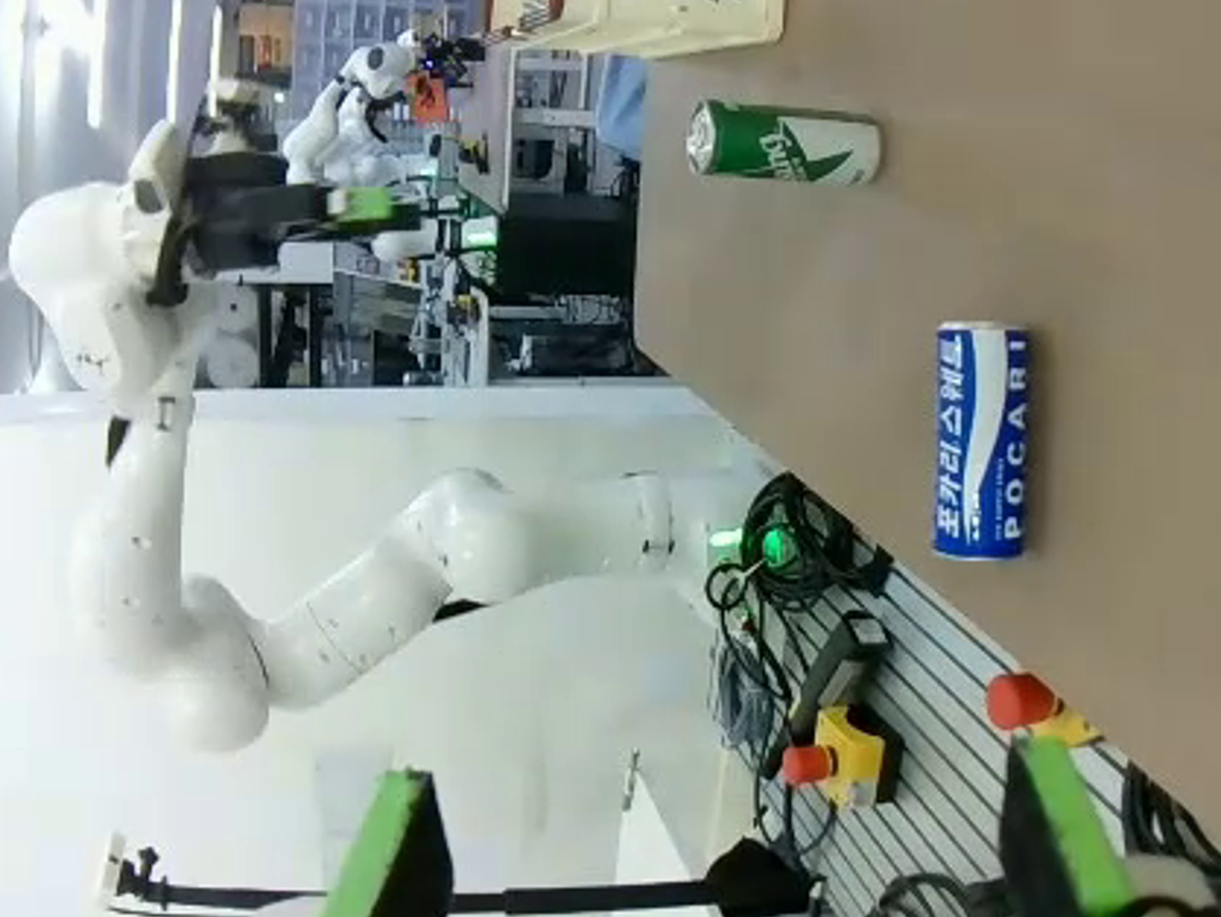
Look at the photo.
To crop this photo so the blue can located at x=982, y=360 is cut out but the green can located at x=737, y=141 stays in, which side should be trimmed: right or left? right
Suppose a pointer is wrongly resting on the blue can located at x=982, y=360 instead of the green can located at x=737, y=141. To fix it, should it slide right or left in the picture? left
